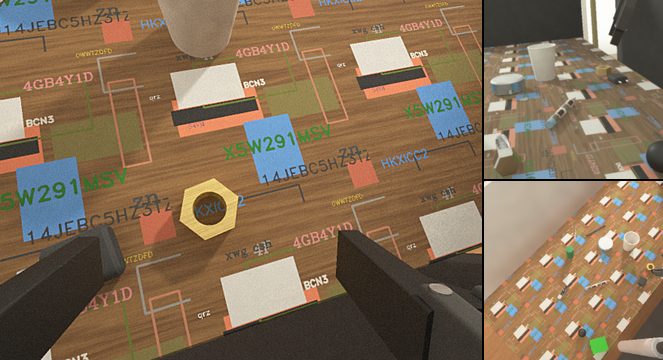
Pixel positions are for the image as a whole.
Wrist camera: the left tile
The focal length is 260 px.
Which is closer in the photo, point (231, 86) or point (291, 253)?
point (291, 253)

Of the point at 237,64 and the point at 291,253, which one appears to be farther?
the point at 237,64

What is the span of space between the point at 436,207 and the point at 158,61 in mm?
276

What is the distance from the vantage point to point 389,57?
0.260 metres

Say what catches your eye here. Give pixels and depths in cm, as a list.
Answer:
- nut [204, 192]: 18.9 cm

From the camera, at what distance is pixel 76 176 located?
203 millimetres

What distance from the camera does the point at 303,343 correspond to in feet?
1.848

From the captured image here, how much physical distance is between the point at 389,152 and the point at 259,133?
0.119 meters

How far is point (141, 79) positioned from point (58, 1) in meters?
0.104

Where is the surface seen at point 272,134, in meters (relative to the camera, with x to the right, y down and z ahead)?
(0.028, -0.040, 0.228)

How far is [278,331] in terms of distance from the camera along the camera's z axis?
662 millimetres

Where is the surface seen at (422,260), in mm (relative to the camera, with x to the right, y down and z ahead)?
(152, 67, 216)

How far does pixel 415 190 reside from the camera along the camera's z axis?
0.755 ft

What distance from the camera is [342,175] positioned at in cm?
22.6

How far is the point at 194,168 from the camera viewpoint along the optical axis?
21.4 centimetres

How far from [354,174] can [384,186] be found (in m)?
0.028

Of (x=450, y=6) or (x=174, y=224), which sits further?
(x=450, y=6)

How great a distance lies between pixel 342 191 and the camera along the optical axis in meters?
0.223
